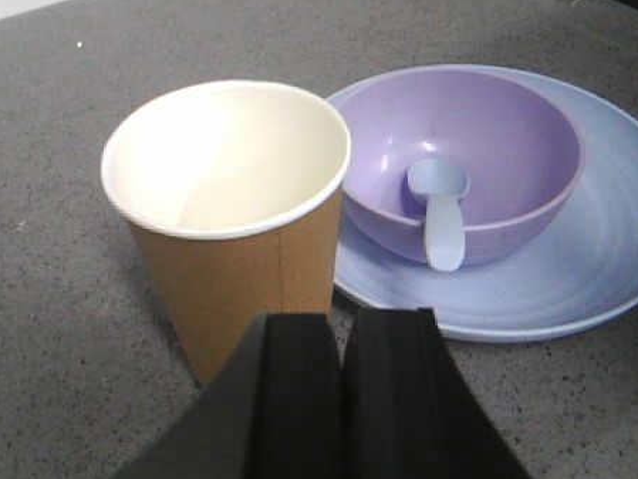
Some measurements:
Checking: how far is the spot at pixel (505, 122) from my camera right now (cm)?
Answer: 39.9 cm
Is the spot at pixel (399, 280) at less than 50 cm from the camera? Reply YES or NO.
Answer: YES
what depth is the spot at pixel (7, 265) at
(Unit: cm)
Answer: 40.1 cm
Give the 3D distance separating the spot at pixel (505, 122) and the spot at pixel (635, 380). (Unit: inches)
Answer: 6.1 in
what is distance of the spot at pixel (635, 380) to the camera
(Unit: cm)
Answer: 32.7 cm
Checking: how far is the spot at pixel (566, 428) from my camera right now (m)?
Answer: 0.313 m
